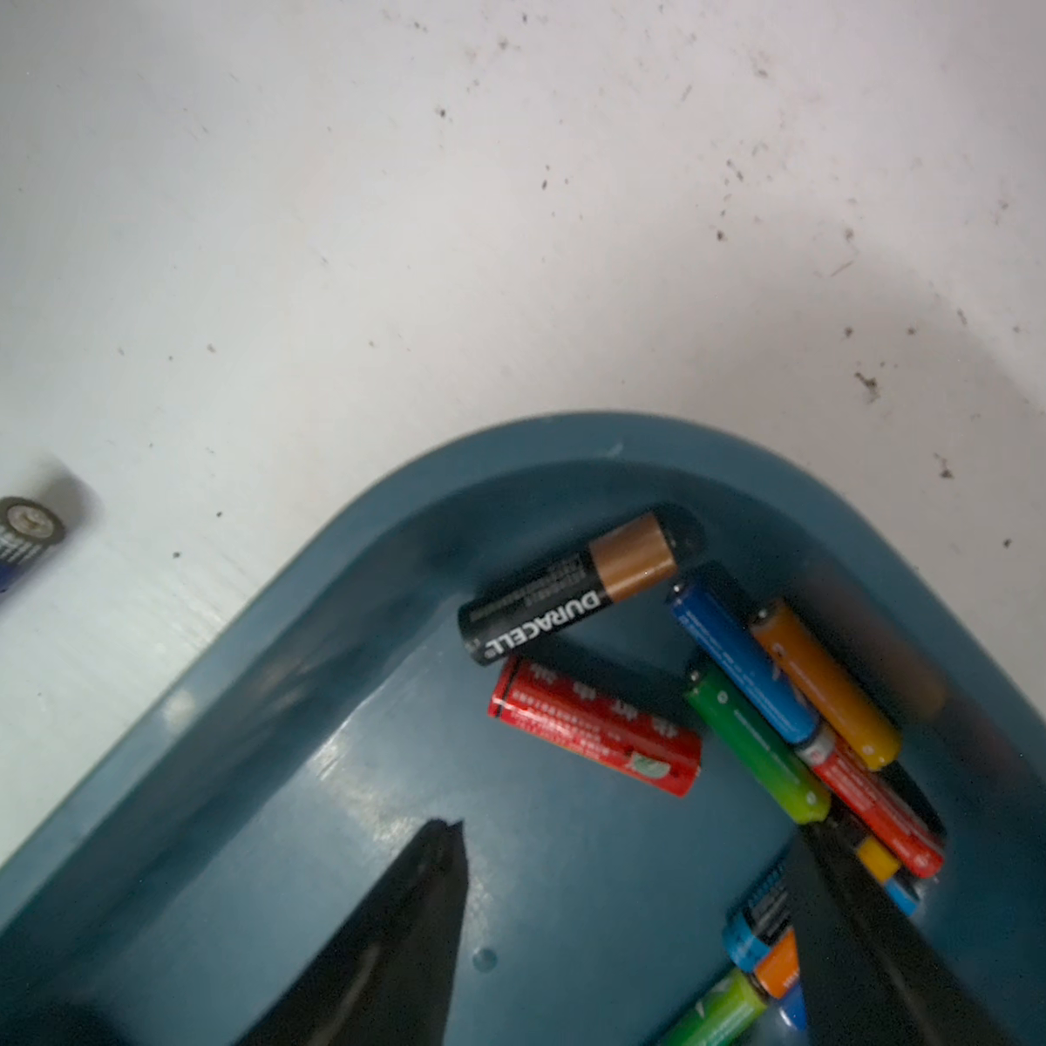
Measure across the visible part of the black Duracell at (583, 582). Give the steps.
True span ≈ 5.0 cm
Opposite edges: (464, 643), (672, 537)
Span in pixels = √((672 - 464)² + (643 - 537)²) = 233 px
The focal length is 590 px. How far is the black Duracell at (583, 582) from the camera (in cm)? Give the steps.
Depth = focal length · true span / span in pixels = 590 · 5.0 / 233 = 12.7 cm
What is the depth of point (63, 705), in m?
0.134
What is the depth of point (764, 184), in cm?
12.7
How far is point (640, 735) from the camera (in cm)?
13.2
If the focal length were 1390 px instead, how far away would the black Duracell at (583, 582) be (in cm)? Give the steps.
Depth = focal length · true span / span in pixels = 1390 · 5.0 / 233 = 29.8 cm
